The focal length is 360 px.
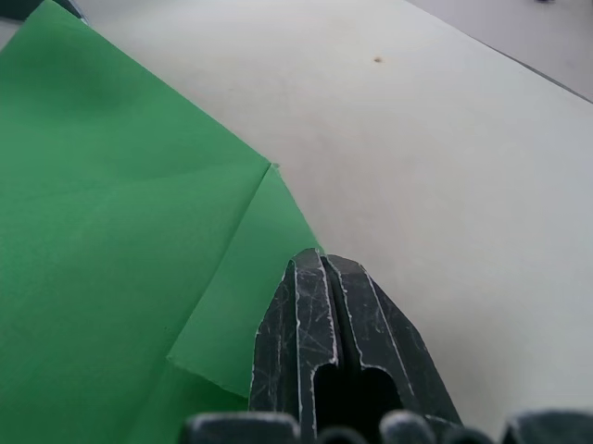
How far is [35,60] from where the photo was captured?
0.427ft

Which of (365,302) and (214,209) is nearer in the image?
(365,302)

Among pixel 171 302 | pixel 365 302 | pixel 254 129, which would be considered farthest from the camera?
pixel 254 129

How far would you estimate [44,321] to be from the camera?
0.09m

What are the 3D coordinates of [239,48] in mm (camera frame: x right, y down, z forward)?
(-24, -73, 153)

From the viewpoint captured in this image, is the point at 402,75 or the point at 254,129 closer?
the point at 254,129

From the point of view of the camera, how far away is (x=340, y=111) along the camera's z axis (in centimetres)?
14.0

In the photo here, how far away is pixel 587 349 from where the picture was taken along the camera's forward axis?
9.7 cm

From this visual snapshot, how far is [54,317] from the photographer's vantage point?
0.309 ft

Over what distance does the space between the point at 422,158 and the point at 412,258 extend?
0.04 m

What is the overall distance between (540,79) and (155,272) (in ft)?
0.63

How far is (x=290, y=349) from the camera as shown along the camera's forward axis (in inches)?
2.33

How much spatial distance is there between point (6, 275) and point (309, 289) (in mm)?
87

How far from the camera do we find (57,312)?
95 millimetres

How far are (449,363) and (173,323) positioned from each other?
0.233ft

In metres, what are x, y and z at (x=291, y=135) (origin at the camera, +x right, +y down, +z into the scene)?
(-0.002, -0.029, 0.128)

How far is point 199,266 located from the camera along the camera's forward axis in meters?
0.10

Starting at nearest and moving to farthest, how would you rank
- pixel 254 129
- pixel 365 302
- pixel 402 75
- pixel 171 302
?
pixel 365 302
pixel 171 302
pixel 254 129
pixel 402 75

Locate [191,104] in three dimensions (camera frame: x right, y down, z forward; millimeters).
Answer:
(-40, -44, 137)

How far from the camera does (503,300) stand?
0.10 meters

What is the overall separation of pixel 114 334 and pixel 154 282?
16 mm

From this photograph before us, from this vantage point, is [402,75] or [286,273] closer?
[286,273]

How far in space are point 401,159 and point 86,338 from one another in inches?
4.41
